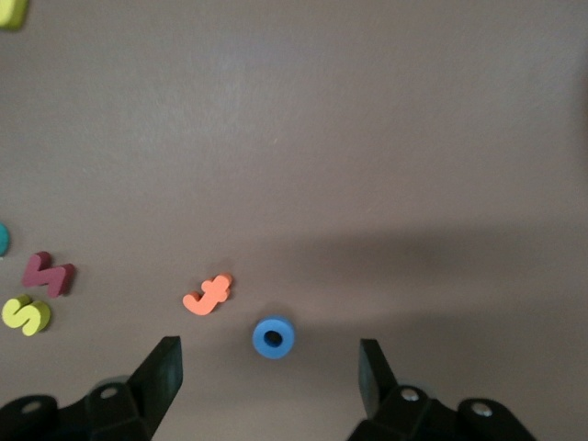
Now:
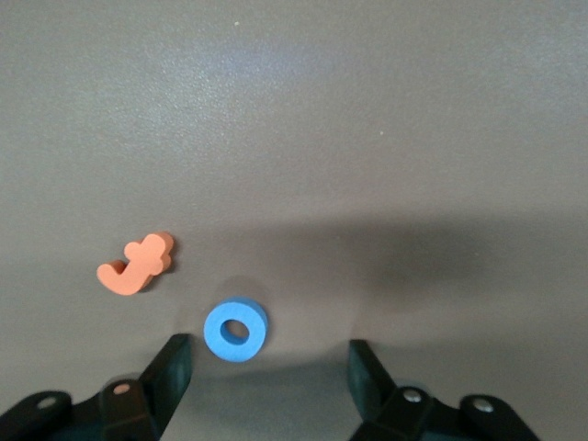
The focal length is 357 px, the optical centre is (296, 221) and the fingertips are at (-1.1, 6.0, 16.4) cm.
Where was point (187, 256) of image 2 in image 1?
[241, 288]
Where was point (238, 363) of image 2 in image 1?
[275, 359]
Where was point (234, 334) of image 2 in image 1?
[272, 340]
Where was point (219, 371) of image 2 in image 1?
[262, 366]
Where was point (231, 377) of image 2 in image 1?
[270, 369]
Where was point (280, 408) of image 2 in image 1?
[304, 389]
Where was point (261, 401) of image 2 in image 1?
[290, 386]
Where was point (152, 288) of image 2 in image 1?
[219, 310]
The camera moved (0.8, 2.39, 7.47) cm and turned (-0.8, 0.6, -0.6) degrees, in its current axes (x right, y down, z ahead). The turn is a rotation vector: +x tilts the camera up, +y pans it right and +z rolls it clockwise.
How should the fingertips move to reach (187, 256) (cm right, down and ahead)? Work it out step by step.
Same point in image 1: (241, 288)
Lens distortion: small
With the camera's turn undone = (241, 288) rotated by (0.8, -0.6, 0.6) degrees = (237, 282)
Parallax in x = 237 - 187 = 50 px
Pixels from centre = 237 - 296 = -59 px
Depth = (focal length · move right - pixels from centre · move ahead) / parallax = (357 · 0.8 - (-59) · 7.47) / 50 = (285.6 - (-440.73)) / 50 = 726.33 / 50 = 14.5 cm
Right of the camera = (x - centre x) · depth / focal length = (187 - 296) · 14.5 / 357 = -4.4 cm
Down from the camera = (y - centre y) · depth / focal length = (256 - 221) · 14.5 / 357 = 1.4 cm
From the fingertips = (right, down, depth) - fingertips = (-4.4, 1.4, 14.5) - (-1.1, 6.0, 16.4) = (-3.3, -4.6, -1.9) cm
Would closing now pinch that exact spot? no
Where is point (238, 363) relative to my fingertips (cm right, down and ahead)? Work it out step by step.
Same point in image 1: (275, 359)
Lens distortion: small
With the camera's turn undone = (275, 359) rotated by (0.8, -0.6, 0.6) degrees = (270, 353)
Parallax in x = 270 - 238 = 32 px
Pixels from centre = 270 - 296 = -26 px
Depth = (focal length · move right - pixels from centre · move ahead) / parallax = (357 · 0.8 - (-26) · 7.47) / 32 = (285.6 - (-194.22)) / 32 = 479.82 / 32 = 15.0 cm
Right of the camera = (x - centre x) · depth / focal length = (238 - 296) · 15.0 / 357 = -2.4 cm
Down from the camera = (y - centre y) · depth / focal length = (363 - 221) · 15.0 / 357 = 6.0 cm
From the fingertips = (right, down, depth) - fingertips = (-2.4, 6.0, 15.0) - (-1.1, 6.0, 16.4) = (-1.3, 0.0, -1.4) cm
Would closing now pinch that exact spot? yes
